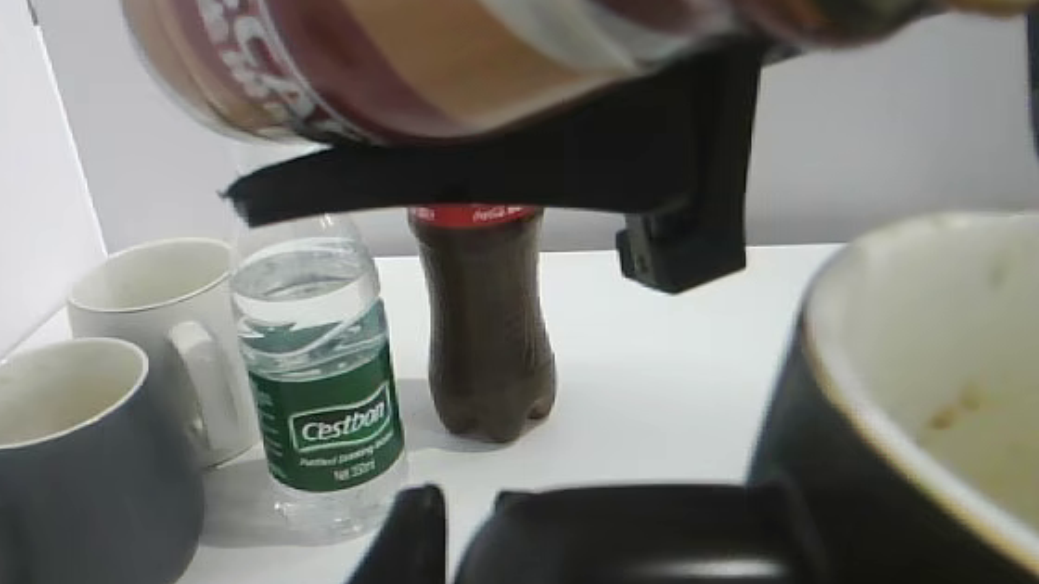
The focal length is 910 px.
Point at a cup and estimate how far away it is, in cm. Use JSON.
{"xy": [134, 286], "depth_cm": 46.0}
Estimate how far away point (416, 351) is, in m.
0.524
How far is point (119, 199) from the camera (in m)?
0.685
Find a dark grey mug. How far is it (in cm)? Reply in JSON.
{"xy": [71, 512], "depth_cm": 33.2}
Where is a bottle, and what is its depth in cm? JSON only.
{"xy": [310, 321], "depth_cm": 34.2}
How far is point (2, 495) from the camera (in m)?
0.323
